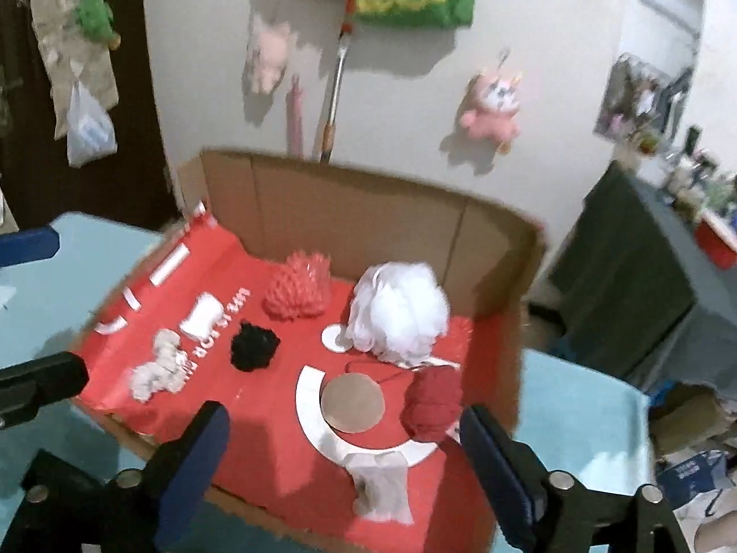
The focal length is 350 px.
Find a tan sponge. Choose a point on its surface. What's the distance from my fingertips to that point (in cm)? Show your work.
Where the fingertips would meet: at (345, 410), depth ≈ 12.9 cm
Tan sponge: at (351, 406), depth ≈ 28.3 cm
Ahead = object depth − fingertip depth = 28.3 − 12.9 = 15.4 cm
Right of the fingertips ≈ 0.7 cm
Down from the fingertips ≈ 4.0 cm
Distance = √(ahead² + right² + down²) = √(15.4² + 0.7² + 4.0²) = 15.9 cm
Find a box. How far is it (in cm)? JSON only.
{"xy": [373, 218], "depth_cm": 32.1}
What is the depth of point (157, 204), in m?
1.535
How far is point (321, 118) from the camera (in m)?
1.098
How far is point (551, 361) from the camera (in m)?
0.333
